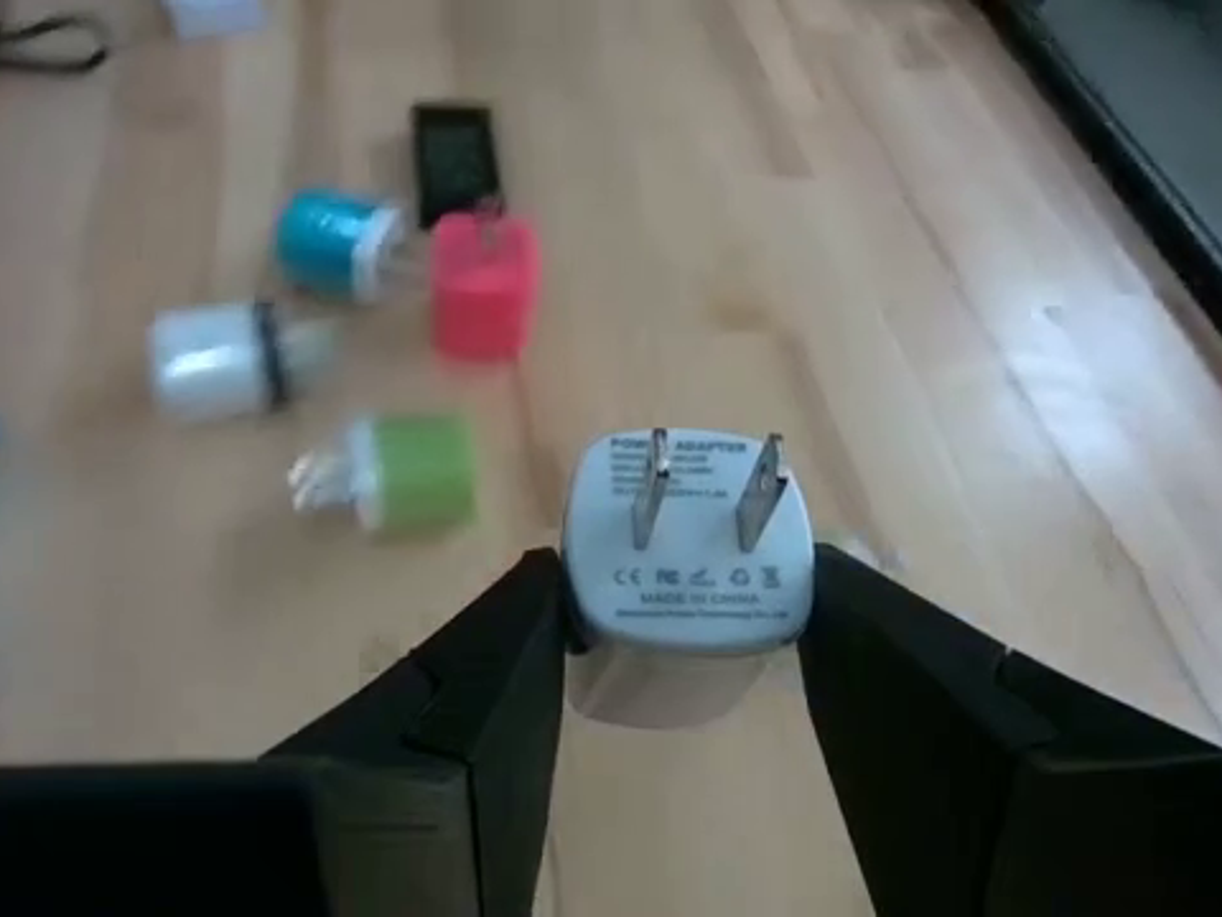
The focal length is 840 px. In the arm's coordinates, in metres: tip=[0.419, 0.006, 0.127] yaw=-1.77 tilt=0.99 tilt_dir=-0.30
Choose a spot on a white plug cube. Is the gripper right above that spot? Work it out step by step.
White plug cube: at (683, 566)
Spot straight below the gripper: (703, 594)
Offset right in the image ≈ -0.006 m
Offset up in the image ≈ -0.002 m
Image right, in the arm's axes = (cos(yaw), sin(yaw)) = (cos(-1.77), sin(-1.77)) = (-0.198, -0.980)
Image up, in the arm's axes = (-sin(yaw), cos(yaw)) = (0.980, -0.198)
Move = offset right · image right + offset up · image up = -0.006 · (-0.198, -0.980) + (-0.002) · (0.980, -0.198) = (-0.001, 0.006) m
Target = tip + move = (0.419, 0.006) + (-0.001, 0.006) = (0.418, 0.012) m
Length of the move = √((-0.001)² + 0.006²) = 0.006 m
Lined up (within 0.02 m)? 0.006 < 0.02, so yes
